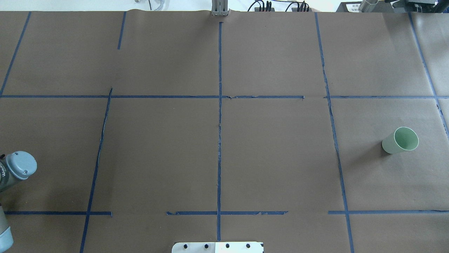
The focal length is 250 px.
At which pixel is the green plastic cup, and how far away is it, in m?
(403, 139), 0.806 m
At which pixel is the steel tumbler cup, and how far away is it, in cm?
(365, 6), 107.8 cm
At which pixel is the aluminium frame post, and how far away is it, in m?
(219, 7), 0.992 m
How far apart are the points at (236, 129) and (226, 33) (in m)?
0.414
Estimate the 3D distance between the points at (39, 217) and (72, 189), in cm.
11.5
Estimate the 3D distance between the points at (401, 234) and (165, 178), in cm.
74.2
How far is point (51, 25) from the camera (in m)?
1.011
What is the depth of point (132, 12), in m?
1.023
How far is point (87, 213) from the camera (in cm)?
75.3
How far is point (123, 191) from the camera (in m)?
0.774
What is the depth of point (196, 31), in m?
0.999
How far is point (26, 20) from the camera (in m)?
1.018
